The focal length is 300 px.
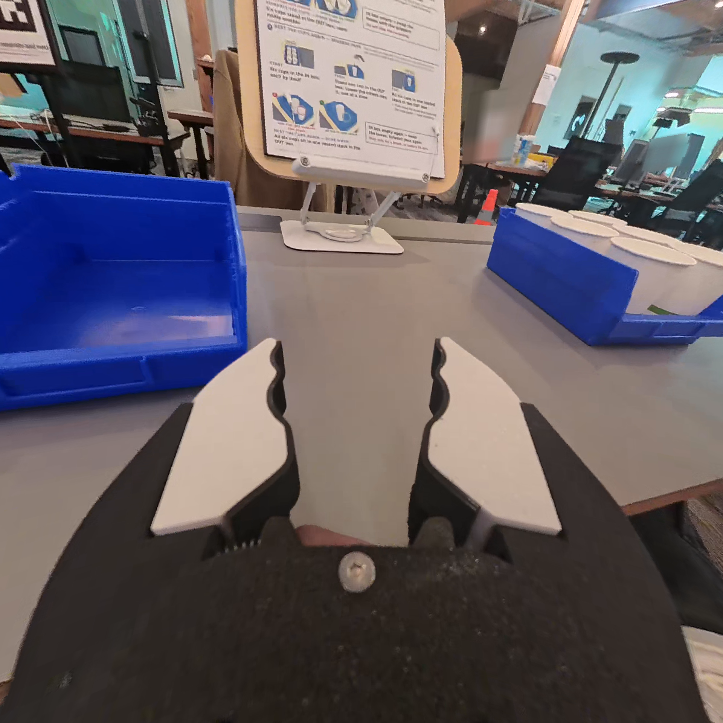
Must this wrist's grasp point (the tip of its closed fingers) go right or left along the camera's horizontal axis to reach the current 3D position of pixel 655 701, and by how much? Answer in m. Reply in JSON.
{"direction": "right", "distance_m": 0.040}

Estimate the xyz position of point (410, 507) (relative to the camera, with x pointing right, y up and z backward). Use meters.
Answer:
(0.031, -0.093, -0.193)

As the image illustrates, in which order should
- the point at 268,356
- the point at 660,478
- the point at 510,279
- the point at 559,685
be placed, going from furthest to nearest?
the point at 510,279 → the point at 660,478 → the point at 268,356 → the point at 559,685

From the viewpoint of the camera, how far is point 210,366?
22.5cm

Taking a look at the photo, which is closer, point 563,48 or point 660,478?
point 660,478

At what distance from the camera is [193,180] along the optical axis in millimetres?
377

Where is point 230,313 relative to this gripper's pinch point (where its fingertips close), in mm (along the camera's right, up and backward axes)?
(-145, 44, -194)

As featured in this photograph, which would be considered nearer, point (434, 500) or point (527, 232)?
point (434, 500)

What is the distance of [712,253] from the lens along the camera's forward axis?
39.5 centimetres

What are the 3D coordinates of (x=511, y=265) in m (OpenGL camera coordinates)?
(0.258, 0.165, -0.523)

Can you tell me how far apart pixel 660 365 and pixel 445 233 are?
1.699ft

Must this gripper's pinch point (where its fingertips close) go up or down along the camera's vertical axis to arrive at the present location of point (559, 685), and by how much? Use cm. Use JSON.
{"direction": "down", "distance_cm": 5.1}

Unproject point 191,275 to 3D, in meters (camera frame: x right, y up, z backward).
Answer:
(-0.222, 0.113, -0.396)

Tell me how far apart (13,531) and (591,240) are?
60.4cm

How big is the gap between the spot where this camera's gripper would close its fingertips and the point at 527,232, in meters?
0.465

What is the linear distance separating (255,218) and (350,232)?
0.662 ft

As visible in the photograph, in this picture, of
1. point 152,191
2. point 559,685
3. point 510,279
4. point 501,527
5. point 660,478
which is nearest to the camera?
point 559,685

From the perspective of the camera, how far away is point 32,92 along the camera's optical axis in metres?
1.991

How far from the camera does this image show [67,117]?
2013 millimetres

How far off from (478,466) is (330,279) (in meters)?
0.413

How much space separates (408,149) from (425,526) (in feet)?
1.834

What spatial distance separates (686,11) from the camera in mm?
4411

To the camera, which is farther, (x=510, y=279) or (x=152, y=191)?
(x=510, y=279)

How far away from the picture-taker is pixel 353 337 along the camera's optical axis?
1.106 ft

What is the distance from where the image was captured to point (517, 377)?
319mm

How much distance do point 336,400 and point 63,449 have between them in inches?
7.15

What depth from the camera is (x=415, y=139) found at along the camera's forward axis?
48.0cm
